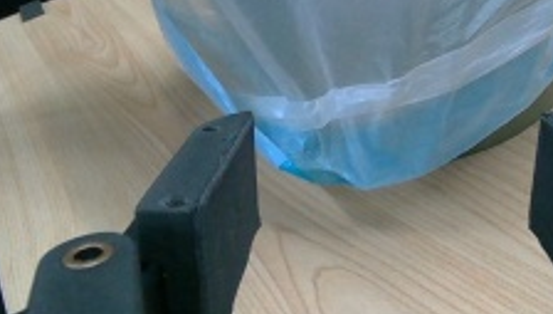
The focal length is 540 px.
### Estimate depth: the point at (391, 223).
8.0 in

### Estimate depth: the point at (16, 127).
13.9 in

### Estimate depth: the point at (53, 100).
14.5 in

